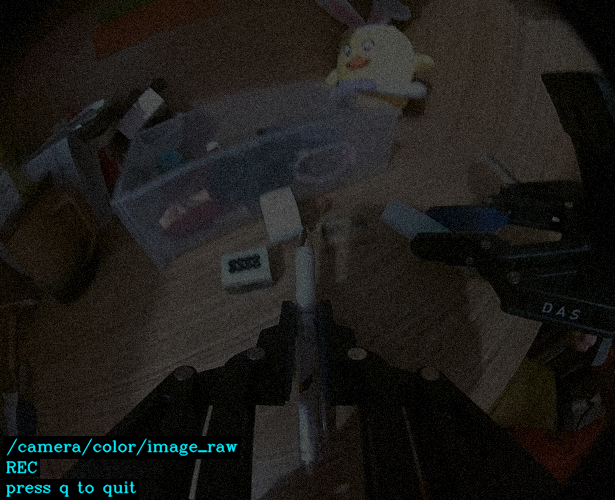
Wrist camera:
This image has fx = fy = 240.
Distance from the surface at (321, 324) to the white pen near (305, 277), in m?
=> roughly 0.034 m
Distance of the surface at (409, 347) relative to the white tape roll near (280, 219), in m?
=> roughly 0.121 m
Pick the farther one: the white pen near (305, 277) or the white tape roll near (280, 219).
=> the white tape roll
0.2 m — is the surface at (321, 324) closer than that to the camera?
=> yes
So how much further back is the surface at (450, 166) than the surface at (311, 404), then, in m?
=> roughly 0.160 m
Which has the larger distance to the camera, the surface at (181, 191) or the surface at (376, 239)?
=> the surface at (376, 239)
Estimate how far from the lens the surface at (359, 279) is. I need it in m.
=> roughly 0.164 m
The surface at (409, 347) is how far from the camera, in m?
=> roughly 0.129 m
